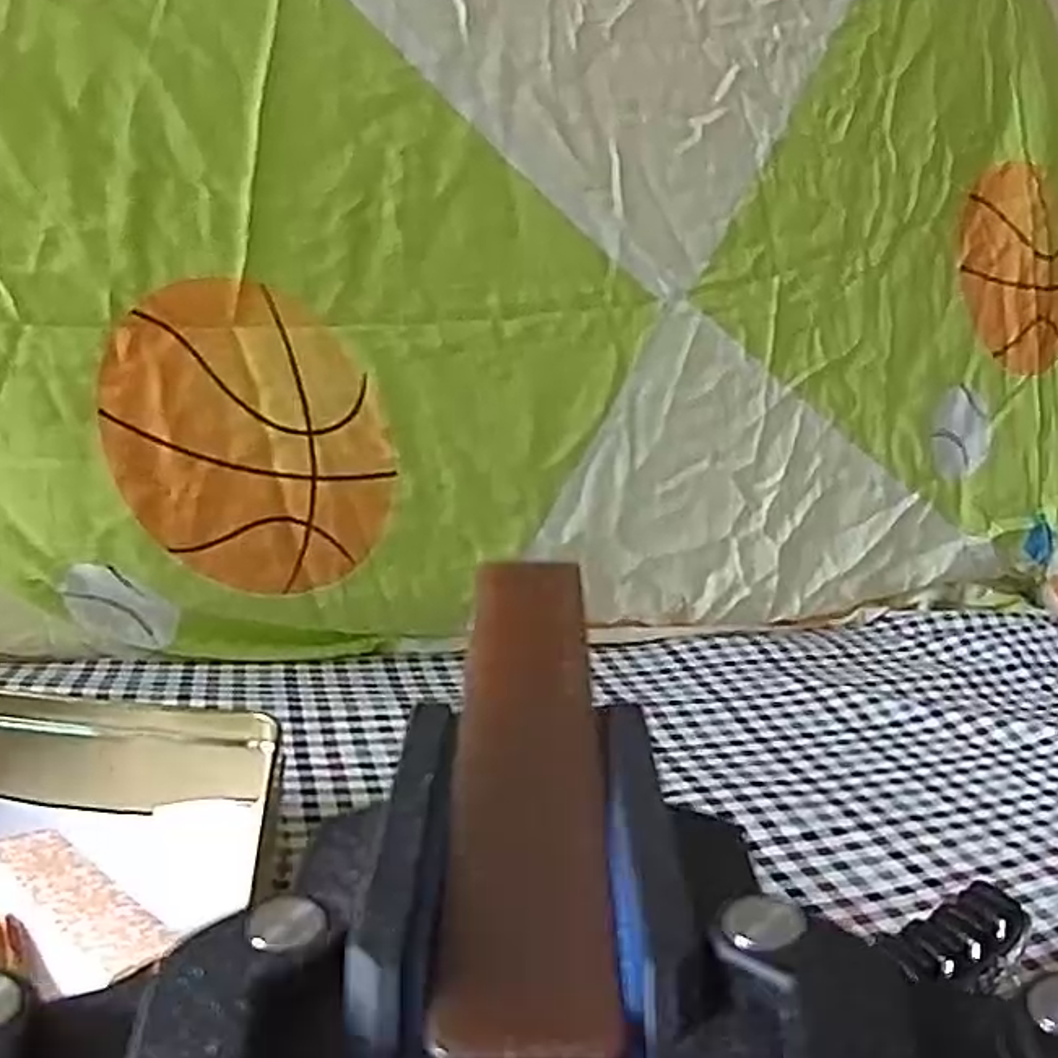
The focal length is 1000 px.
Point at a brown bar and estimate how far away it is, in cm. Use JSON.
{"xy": [520, 1018], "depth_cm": 7.4}
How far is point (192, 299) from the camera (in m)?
0.460
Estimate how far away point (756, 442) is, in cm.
60.0
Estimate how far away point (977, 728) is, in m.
0.481
